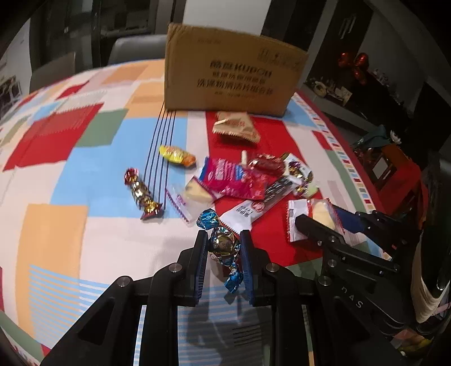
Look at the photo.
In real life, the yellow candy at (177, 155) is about 0.05 meters long.
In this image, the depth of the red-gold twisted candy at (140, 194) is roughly 0.15 meters.
